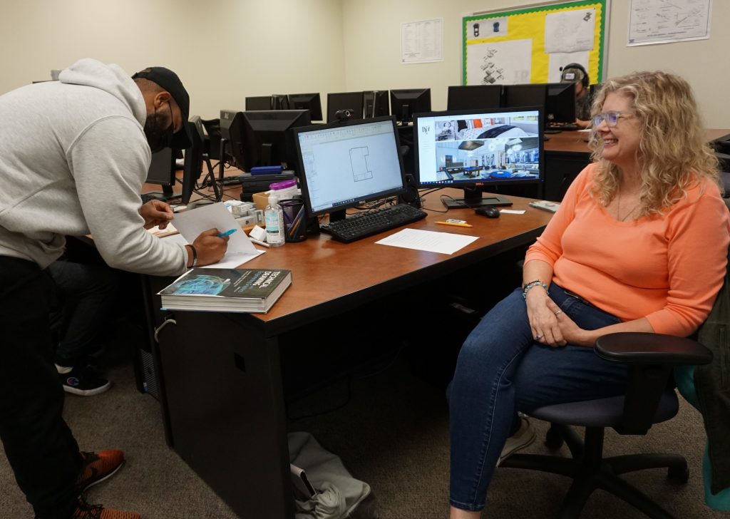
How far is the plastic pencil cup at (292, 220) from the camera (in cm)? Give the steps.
Edge pixels: (290, 199), (298, 242)
Real size ≈ 14.9 cm
Size in the image = √((298 − 290)² + (242 − 199)²) = 44 px
Focal length ≈ 550 px
Depth = focal length × real size ÷ size in the image = 550 × 14.9 ÷ 44 = 186.2 cm
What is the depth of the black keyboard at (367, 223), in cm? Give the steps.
Edge pixels: (329, 235), (418, 208)
Real size ≈ 34.0 cm
Size in the image = √((418 − 329)² + (235 − 208)²) = 93 px
Depth = focal length × real size ÷ size in the image = 550 × 34.0 ÷ 93 = 201.1 cm
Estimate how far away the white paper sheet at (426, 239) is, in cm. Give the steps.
Edge pixels: (375, 242), (478, 238)
Real size ≈ 34.5 cm
Size in the image = √((478 − 375)² + (242 − 238)²) = 103 px
Depth = focal length × real size ÷ size in the image = 550 × 34.5 ÷ 103 = 184.2 cm
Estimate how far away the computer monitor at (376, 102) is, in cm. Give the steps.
Edge pixels: (376, 90), (376, 117)
Real size ≈ 24.4 cm
Size in the image = 117 − 90 = 27 px
Depth = focal length × real size ÷ size in the image = 550 × 24.4 ÷ 27 = 497.0 cm
